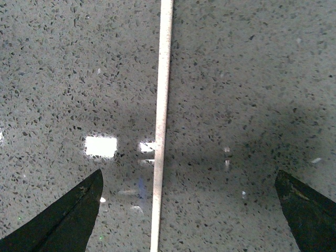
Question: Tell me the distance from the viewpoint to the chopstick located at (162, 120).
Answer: 5.2 in.

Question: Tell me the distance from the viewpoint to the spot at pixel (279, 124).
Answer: 5.2 in.

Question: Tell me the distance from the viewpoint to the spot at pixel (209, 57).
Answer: 5.0 in.

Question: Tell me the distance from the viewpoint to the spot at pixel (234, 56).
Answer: 5.0 in.

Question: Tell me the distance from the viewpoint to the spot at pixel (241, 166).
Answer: 5.4 in.

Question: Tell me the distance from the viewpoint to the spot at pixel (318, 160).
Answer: 5.3 in.

